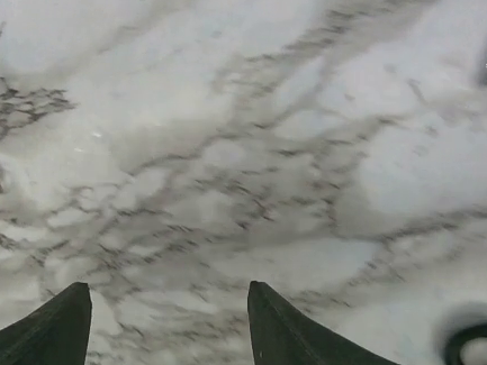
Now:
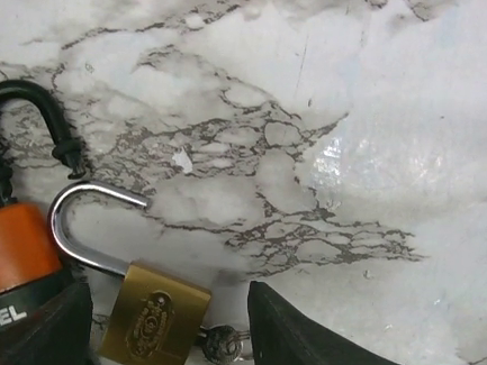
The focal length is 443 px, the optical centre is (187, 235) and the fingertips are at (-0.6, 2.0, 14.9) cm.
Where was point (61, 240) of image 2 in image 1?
out of view
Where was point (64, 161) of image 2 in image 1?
out of view
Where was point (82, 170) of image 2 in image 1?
out of view
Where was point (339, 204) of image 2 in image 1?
[18, 83]
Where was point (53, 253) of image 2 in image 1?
out of view
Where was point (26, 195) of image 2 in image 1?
out of view
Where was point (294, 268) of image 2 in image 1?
[9, 134]
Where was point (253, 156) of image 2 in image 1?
out of view
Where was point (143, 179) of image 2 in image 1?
out of view
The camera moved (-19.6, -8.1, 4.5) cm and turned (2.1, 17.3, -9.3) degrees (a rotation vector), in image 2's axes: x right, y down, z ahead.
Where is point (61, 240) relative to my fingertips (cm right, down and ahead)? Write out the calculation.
Match in image 1: out of view, so can't triangulate
Depth ≈ 15.8 cm
Right of the camera = (x - centre x) · depth / focal length = (61 - 187) · 15.8 / 443 = -4.5 cm
Down from the camera = (y - centre y) · depth / focal length = (240 - 235) · 15.8 / 443 = 0.2 cm
Offset = (right, down, depth) - fingertips = (-4.5, 0.2, 15.8) - (-0.6, 2.0, 14.9) = (-3.9, -1.8, 0.9) cm
Between the fingers? no
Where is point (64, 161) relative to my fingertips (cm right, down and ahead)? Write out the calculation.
Match in image 1: out of view, so can't triangulate
Depth ≈ 14.9 cm
Right of the camera = (x - centre x) · depth / focal length = (64 - 187) · 14.9 / 443 = -4.1 cm
Down from the camera = (y - centre y) · depth / focal length = (161 - 235) · 14.9 / 443 = -2.5 cm
Offset = (right, down, depth) - fingertips = (-4.1, -2.5, 14.9) - (-0.6, 2.0, 14.9) = (-3.5, -4.5, 0.0) cm
Between the fingers? no
